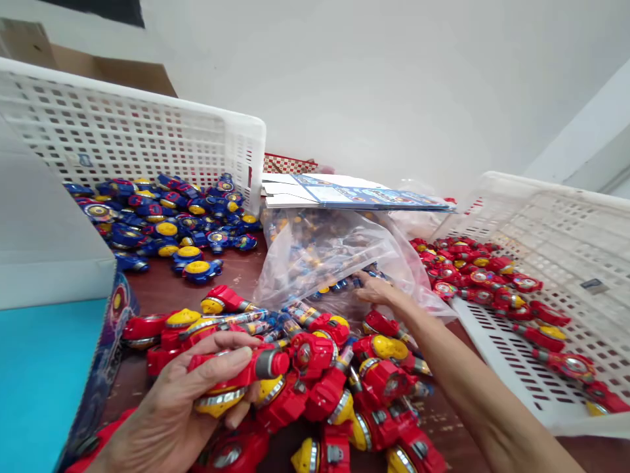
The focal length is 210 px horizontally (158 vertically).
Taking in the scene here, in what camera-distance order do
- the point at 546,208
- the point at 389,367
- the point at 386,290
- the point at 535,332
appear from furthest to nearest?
the point at 546,208 → the point at 535,332 → the point at 386,290 → the point at 389,367

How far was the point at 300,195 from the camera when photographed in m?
0.54

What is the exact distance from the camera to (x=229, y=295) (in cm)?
39.7

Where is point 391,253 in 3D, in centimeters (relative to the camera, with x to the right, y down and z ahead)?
(16.5, 4.9, 43.0)

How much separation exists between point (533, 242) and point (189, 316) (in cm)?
85.8

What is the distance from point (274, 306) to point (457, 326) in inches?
17.69

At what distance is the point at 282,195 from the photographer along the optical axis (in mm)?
530

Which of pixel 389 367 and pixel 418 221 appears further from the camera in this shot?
pixel 418 221

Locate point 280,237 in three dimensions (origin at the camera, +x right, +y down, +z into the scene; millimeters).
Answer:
(-77, 4, 478)

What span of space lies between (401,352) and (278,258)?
1.053 ft

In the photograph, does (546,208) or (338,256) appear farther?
(546,208)

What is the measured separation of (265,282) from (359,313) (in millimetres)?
242

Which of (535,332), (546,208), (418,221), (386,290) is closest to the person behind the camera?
(386,290)

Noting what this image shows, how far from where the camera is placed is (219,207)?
62.4 centimetres

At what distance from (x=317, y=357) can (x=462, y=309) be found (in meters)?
0.46

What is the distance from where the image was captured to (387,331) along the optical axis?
0.39 metres

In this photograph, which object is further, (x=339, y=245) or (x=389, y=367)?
(x=339, y=245)

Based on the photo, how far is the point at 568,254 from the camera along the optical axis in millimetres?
459

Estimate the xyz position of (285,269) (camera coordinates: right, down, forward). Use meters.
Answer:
(-0.064, 0.096, 0.457)

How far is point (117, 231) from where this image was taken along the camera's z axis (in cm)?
48.3

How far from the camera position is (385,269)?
0.49m

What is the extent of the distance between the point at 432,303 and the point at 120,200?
82.6 cm

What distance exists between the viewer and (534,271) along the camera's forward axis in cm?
52.3
